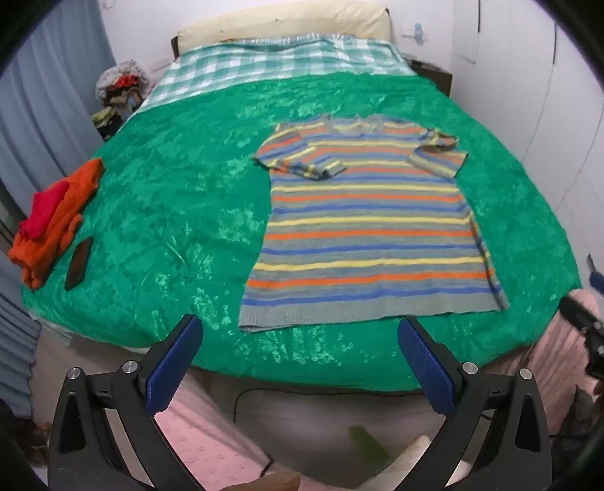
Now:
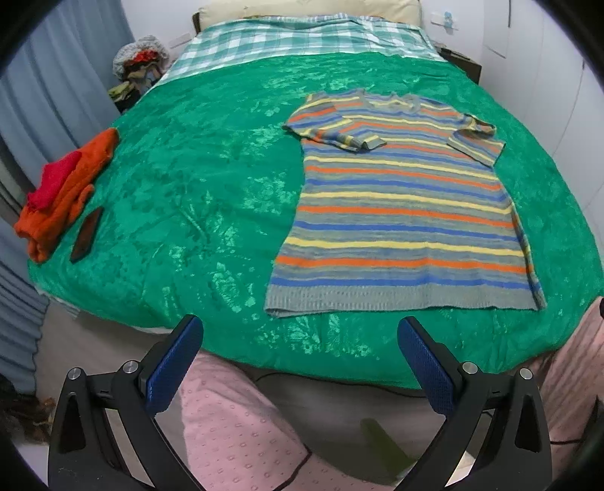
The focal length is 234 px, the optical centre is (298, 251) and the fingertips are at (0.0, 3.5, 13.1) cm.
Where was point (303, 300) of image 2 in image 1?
[270, 317]
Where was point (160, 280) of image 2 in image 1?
[149, 304]
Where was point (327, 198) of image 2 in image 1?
[290, 226]
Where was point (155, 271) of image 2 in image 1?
[144, 297]
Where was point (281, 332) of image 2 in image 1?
[253, 345]
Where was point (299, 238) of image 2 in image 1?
[266, 263]
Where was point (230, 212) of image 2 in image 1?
[207, 242]
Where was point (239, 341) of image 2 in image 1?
[219, 355]
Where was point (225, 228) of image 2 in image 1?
[203, 257]
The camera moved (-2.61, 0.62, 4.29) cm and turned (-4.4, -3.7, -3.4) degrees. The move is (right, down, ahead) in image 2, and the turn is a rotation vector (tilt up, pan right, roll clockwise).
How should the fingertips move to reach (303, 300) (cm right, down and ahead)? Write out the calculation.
Same point in image 1: (270, 317)
Lens distortion: small
With the camera's turn undone = (270, 317) rotated by (4.4, 3.7, 3.4) degrees = (282, 296)
Disparity in x = 282 - 303 = -21 px
Pixels from centre = 282 - 298 = -16 px
Depth = (focal length × move right - pixels from centre × move ahead) / disparity = (234 × (-2.61) - (-16) × 4.29) / (-21) = (-610.74 - (-68.64)) / (-21) = -542.1 / (-21) = 25.8 cm
Right of the camera = (x - centre x) × depth / focal length = (303 - 298) × 25.8 / 234 = 0.6 cm
Down from the camera = (y - centre y) × depth / focal length = (300 - 251) × 25.8 / 234 = 5.4 cm
Offset = (right, down, depth) - fingertips = (0.6, 5.4, 25.8) - (0.0, 3.5, 13.1) = (0.6, 1.9, 12.7) cm
Would the fingertips close on that exact spot? no
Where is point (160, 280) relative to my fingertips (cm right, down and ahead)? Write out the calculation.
Same point in image 1: (149, 304)
Lens distortion: too large to triangulate
Depth ≈ 27.9 cm
Right of the camera ≈ -19.0 cm
Down from the camera ≈ 4.0 cm
Offset = (right, down, depth) - fingertips = (-19.0, 4.0, 27.9) - (0.0, 3.5, 13.1) = (-19.0, 0.5, 14.8) cm
Would the fingertips close on that exact spot? no
